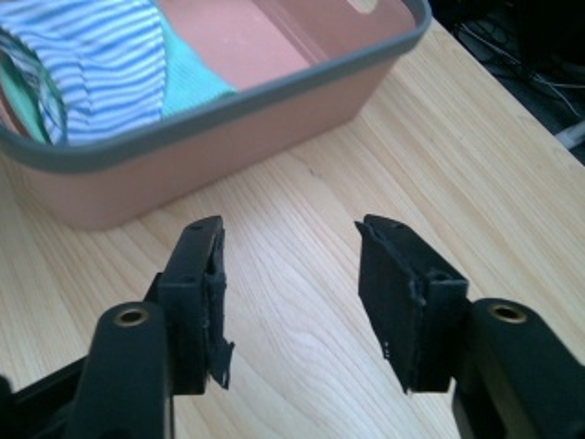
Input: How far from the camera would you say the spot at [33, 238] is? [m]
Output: 0.213
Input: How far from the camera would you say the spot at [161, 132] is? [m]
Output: 0.167
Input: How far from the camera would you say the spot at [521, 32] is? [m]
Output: 1.567
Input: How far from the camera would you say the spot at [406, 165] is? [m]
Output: 0.322
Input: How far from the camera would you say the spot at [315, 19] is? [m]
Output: 0.336
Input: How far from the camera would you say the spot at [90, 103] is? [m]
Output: 0.232
